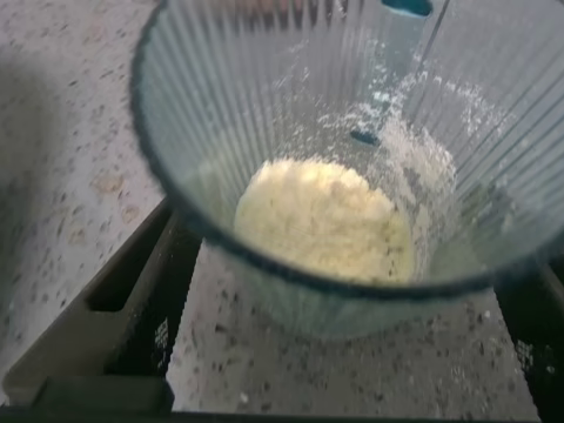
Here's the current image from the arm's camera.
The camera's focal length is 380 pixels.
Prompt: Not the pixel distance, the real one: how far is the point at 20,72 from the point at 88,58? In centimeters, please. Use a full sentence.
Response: Taking depth into account, the point at 20,72 and the point at 88,58 are 3.5 centimeters apart.

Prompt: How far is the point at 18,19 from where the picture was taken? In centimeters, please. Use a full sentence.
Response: Seen from the camera, the point at 18,19 lies at a depth of 22.8 centimeters.

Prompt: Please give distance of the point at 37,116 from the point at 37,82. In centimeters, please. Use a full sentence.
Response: The point at 37,116 and the point at 37,82 sit about 2.3 centimeters from each other.

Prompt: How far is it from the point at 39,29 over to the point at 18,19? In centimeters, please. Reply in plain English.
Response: Straight-line distance, the point at 39,29 to the point at 18,19: 1.6 centimeters.

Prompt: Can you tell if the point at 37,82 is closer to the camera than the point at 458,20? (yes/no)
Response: no

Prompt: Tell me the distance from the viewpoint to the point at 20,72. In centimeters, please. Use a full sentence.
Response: From the viewpoint of this photo, the point at 20,72 is 21.1 centimeters away.

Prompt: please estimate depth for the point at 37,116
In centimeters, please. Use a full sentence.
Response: In this image, the depth of the point at 37,116 is roughly 19.8 centimeters.

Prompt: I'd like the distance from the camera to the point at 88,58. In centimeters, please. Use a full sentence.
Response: The point at 88,58 appears at a camera distance of 21.4 centimeters.

